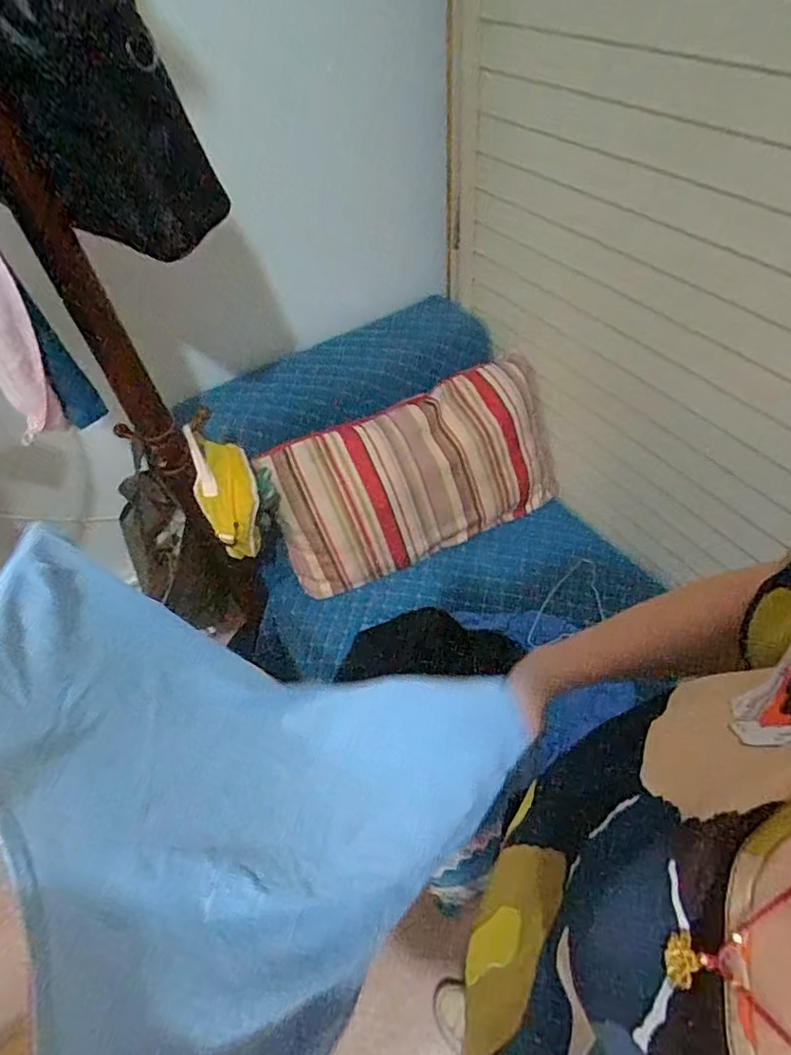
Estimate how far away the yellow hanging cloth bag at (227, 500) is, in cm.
98.1
